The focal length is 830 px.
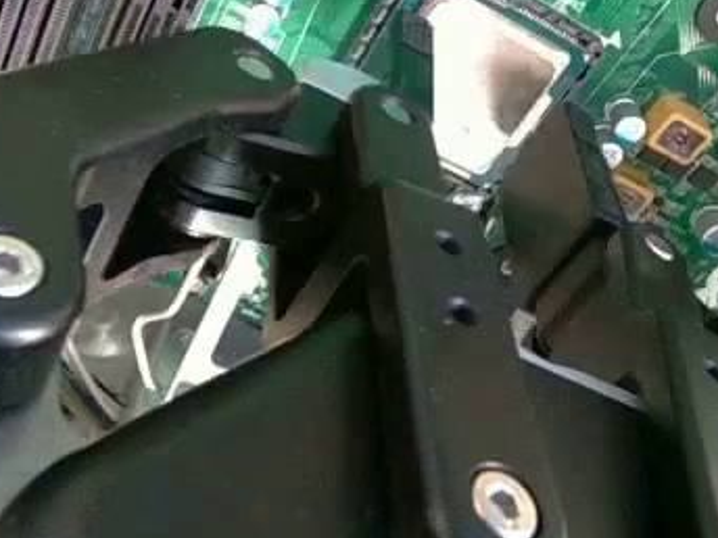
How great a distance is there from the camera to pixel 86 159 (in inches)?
3.24

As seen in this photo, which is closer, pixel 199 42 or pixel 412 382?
pixel 412 382

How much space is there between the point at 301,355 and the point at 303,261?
34 millimetres

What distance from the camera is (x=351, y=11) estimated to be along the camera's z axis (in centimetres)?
15.7

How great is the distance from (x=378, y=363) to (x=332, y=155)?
0.037 metres

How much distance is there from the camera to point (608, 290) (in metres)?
0.115

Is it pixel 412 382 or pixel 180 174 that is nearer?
pixel 412 382

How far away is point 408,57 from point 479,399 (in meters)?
0.075

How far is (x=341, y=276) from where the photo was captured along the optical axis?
9.6 centimetres

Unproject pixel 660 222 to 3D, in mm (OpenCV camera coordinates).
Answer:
(69, -11, 184)

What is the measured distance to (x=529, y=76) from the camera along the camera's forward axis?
155 millimetres

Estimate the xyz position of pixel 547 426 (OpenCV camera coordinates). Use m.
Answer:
(0.019, 0.016, 0.085)

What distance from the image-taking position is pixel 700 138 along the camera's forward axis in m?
0.161

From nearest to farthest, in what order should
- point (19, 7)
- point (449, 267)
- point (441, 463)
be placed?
point (441, 463)
point (449, 267)
point (19, 7)

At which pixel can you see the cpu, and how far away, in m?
[489,90], 0.158 m

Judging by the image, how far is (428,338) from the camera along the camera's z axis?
7.7 centimetres

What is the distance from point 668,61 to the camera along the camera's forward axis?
0.158 meters
